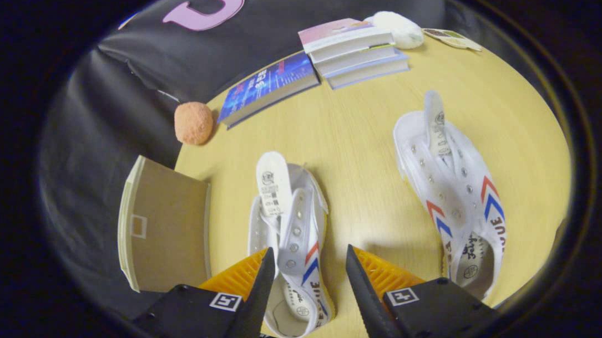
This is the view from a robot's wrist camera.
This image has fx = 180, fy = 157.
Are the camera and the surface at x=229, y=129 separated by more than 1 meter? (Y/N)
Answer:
N
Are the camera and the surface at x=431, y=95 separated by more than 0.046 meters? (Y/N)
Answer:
Y
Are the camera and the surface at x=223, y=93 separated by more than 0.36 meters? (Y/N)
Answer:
Y
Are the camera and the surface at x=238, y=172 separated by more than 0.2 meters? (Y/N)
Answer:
Y
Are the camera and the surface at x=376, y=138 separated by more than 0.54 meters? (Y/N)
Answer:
N
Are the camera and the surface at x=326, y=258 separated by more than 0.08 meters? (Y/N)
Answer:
Y
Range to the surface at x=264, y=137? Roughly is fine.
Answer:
0.34 meters
